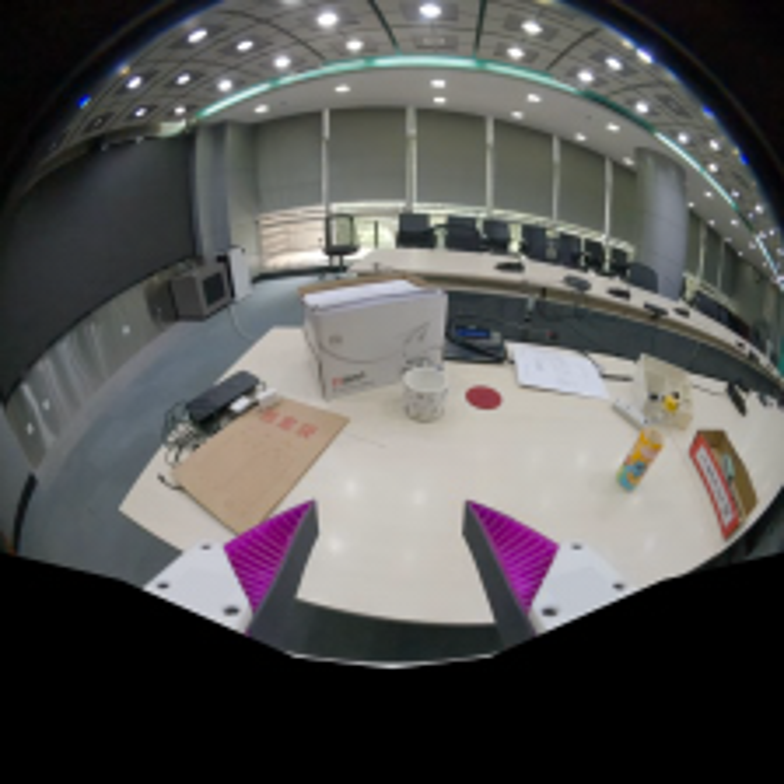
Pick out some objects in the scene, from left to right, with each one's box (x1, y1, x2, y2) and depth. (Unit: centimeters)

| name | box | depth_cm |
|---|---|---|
| brown paper envelope | [175, 399, 346, 532] | 51.5 |
| white cardboard box | [304, 280, 448, 399] | 65.0 |
| white paper sheet | [304, 280, 430, 308] | 78.4 |
| black office chair | [326, 214, 360, 270] | 466.3 |
| black office chair | [396, 214, 438, 248] | 432.7 |
| white patterned mug | [402, 368, 448, 424] | 69.8 |
| black office chair | [444, 217, 483, 252] | 407.4 |
| red round coaster | [466, 385, 500, 410] | 72.1 |
| black office chair | [483, 220, 511, 256] | 444.7 |
| white paper sheet | [514, 346, 609, 399] | 82.1 |
| black office chair | [522, 224, 550, 262] | 425.7 |
| black office chair | [556, 234, 581, 270] | 404.7 |
| black office chair | [581, 242, 609, 276] | 454.6 |
| black office chair | [609, 248, 630, 280] | 460.5 |

